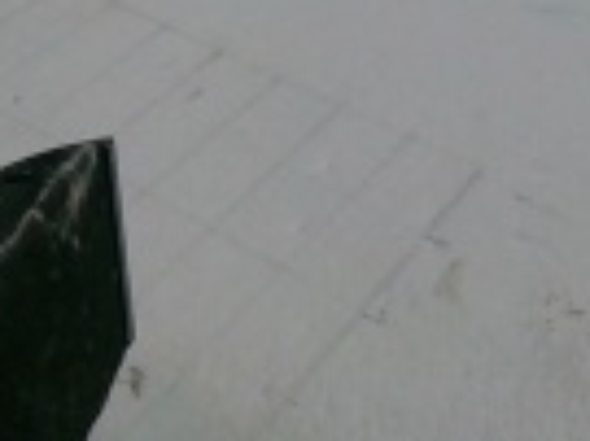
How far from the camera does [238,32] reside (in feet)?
0.829

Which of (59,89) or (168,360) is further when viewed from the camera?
(59,89)

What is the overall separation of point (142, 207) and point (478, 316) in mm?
77

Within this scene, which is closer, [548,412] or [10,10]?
[548,412]

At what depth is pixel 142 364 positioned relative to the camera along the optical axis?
185mm

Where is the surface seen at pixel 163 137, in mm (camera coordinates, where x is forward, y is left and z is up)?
(227, 30, 20)

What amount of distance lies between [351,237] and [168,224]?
4.0 centimetres

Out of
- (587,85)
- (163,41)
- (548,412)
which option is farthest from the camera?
(163,41)

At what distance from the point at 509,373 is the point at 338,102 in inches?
3.31

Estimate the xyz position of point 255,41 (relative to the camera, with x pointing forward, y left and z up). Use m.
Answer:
(0.250, 0.010, 0.047)

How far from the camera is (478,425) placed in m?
0.170

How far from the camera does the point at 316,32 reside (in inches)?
9.86

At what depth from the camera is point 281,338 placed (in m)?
0.187

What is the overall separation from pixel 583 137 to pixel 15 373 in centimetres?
17.0

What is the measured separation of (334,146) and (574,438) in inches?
3.45

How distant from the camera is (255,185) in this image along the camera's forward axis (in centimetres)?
21.5

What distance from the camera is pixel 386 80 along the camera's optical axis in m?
0.236

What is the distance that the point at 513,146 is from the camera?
0.712 ft

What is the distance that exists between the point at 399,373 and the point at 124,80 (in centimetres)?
11.0

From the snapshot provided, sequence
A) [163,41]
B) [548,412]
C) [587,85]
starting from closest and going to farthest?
[548,412]
[587,85]
[163,41]

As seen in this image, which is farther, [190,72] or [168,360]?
[190,72]

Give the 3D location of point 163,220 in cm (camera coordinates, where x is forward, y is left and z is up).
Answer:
(20.9, 2.8, 0.0)

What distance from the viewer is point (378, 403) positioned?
17.5cm
